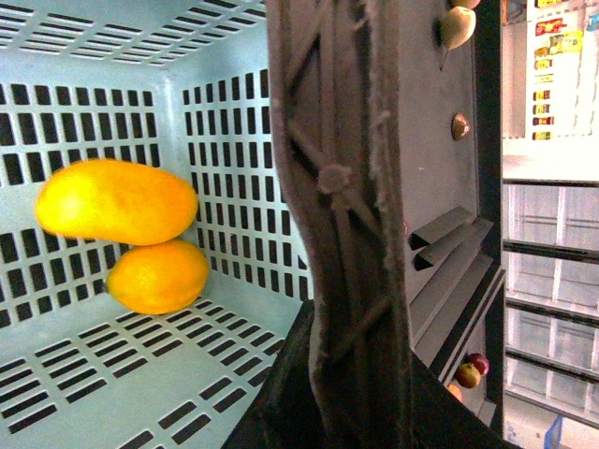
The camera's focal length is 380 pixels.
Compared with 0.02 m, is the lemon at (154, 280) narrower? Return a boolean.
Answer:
false
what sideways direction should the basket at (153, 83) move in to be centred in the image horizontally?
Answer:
right
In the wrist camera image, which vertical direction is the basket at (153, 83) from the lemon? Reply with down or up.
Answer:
up
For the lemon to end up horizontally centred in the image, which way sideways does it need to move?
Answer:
right
